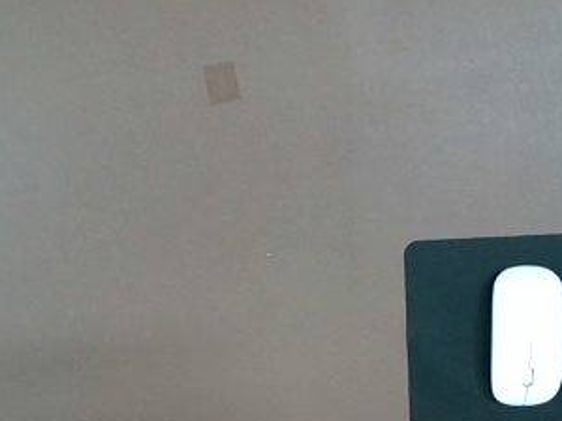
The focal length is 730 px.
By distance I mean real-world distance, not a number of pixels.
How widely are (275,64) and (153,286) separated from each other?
0.197m

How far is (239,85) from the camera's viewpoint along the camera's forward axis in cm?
57.5

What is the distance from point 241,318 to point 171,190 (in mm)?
114

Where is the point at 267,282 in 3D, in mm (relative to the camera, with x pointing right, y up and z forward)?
(-10, -58, 577)

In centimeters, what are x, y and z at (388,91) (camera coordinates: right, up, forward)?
(8.3, 9.1, 57.2)

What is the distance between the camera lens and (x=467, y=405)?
0.575m

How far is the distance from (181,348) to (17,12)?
11.30 inches

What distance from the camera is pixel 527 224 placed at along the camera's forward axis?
1.874 feet

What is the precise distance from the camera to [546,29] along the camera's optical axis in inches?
22.35

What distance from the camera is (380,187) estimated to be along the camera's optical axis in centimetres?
57.4

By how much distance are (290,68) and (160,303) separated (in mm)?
209

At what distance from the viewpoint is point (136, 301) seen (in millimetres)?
580

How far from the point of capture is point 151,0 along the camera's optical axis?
1.887 feet

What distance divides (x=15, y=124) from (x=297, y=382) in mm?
299

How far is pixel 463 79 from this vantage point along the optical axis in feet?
1.871

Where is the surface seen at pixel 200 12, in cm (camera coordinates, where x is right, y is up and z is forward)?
(-6.1, 14.9, 57.4)

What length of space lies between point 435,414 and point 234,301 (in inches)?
7.37

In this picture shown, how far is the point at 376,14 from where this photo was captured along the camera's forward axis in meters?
0.571
